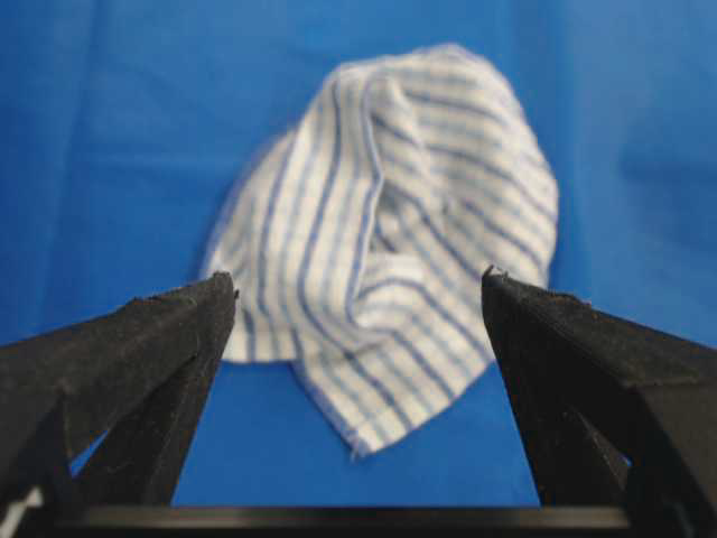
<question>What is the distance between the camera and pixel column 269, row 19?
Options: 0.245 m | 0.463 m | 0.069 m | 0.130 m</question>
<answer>0.463 m</answer>
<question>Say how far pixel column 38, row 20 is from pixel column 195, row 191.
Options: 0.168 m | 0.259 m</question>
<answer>0.168 m</answer>
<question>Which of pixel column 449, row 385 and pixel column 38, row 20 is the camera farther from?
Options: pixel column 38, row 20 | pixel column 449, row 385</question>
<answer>pixel column 38, row 20</answer>
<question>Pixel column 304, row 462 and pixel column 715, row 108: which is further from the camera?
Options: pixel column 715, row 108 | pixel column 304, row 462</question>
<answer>pixel column 715, row 108</answer>
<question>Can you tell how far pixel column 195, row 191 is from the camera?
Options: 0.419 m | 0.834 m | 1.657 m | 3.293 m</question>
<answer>0.419 m</answer>
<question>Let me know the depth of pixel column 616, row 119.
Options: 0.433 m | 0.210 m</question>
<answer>0.433 m</answer>
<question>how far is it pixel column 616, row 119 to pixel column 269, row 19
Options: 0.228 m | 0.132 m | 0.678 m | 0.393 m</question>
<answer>0.228 m</answer>
